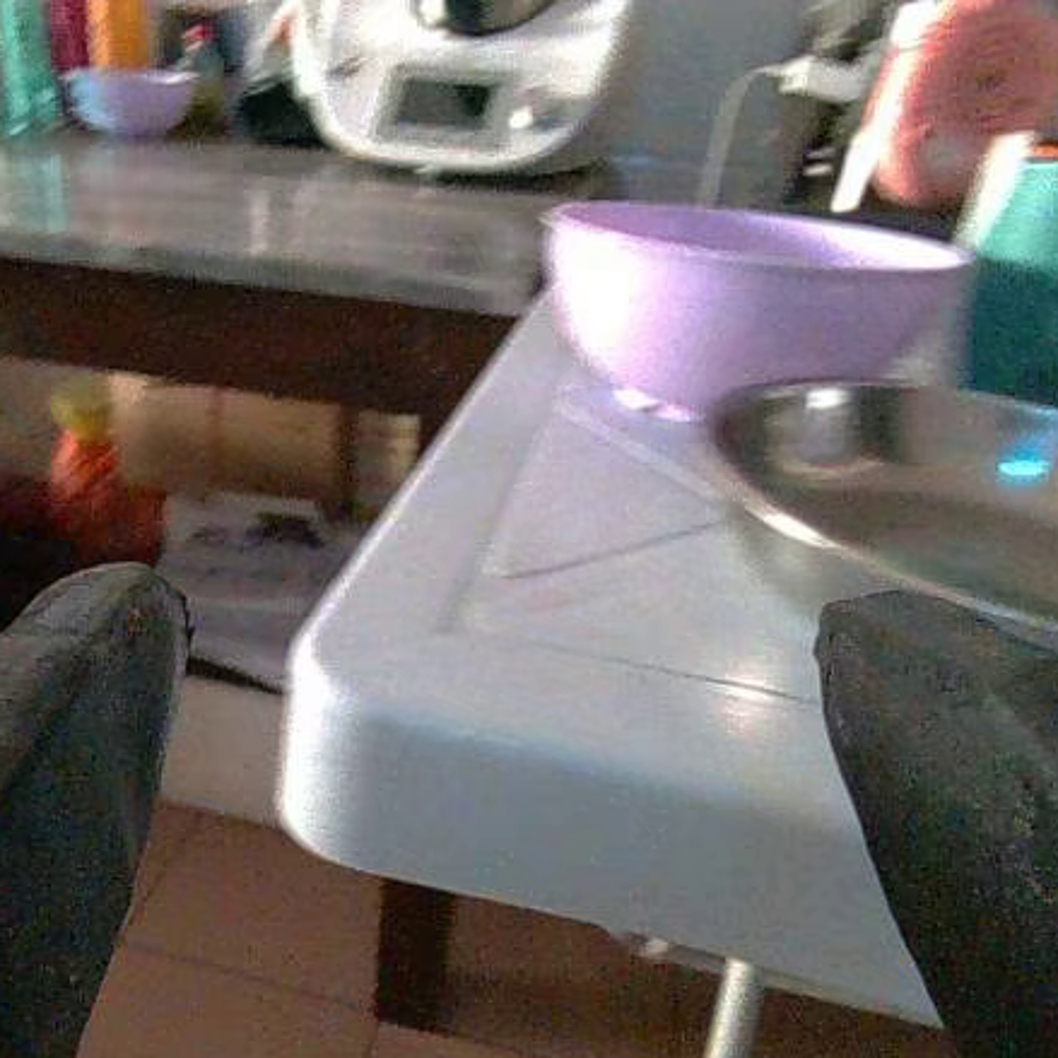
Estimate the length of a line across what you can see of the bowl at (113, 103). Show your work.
True size ≈ 12.3 cm
Edge pixels: (73, 103), (189, 103)
Size in pixels = 189 - 73 = 116 px
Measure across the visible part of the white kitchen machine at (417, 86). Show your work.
True size ≈ 29.4 cm
Edge pixels: (300, 86), (618, 86)
Size in pixels = 618 - 300 = 318 px
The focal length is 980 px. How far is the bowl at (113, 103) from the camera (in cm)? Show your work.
Depth = focal length · true size / size in pixels = 980 · 12.3 / 116 = 103.9 cm
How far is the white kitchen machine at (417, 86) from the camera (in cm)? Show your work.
Depth = focal length · true size / size in pixels = 980 · 29.4 / 318 = 90.6 cm
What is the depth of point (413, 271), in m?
0.564
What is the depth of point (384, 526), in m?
0.255
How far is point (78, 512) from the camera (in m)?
1.320
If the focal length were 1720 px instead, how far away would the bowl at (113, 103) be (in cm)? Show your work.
Depth = focal length · true size / size in pixels = 1720 · 12.3 / 116 = 182.4 cm
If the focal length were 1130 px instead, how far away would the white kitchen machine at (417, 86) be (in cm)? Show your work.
Depth = focal length · true size / size in pixels = 1130 · 29.4 / 318 = 104.5 cm
